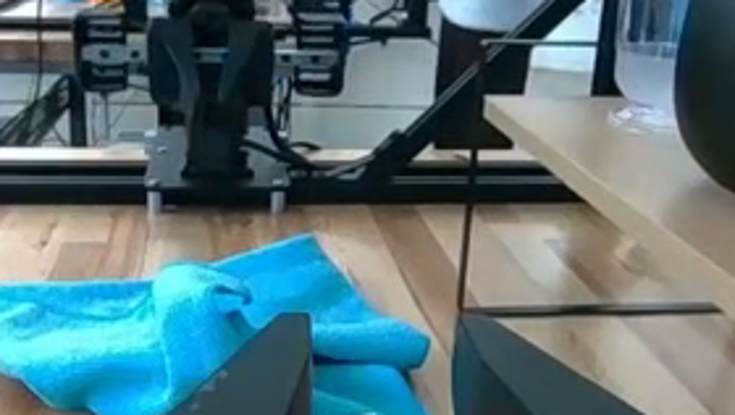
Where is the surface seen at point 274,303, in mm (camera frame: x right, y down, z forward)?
(-61, 62, 547)

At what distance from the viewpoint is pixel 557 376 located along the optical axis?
85 mm

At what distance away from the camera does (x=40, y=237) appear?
66.7cm

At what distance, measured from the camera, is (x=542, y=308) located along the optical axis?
0.60m

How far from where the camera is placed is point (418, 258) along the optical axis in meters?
0.67

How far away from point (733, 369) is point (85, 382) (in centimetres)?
38.5

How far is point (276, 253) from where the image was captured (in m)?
0.58

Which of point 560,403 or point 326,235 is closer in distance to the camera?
point 560,403

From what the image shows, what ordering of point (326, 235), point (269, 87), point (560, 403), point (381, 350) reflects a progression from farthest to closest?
point (326, 235)
point (269, 87)
point (381, 350)
point (560, 403)

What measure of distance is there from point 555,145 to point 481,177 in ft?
1.29

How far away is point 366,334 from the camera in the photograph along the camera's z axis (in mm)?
482

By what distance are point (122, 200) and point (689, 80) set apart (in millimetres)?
537

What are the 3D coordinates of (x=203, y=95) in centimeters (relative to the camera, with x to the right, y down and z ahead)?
(-12.6, -8.5, 64.2)

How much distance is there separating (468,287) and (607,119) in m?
0.18

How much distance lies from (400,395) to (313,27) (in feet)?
0.95

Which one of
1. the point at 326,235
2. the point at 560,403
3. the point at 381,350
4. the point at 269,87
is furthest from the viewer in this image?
the point at 326,235

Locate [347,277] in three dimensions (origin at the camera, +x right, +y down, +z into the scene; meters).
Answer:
(-0.014, 0.048, 0.584)

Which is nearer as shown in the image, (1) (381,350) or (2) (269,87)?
(1) (381,350)

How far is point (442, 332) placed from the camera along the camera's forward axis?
555 mm

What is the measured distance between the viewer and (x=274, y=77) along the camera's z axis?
626 millimetres

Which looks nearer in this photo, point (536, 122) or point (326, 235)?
point (536, 122)

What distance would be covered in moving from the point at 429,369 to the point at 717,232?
8.57 inches

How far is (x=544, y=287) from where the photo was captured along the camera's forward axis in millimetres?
637
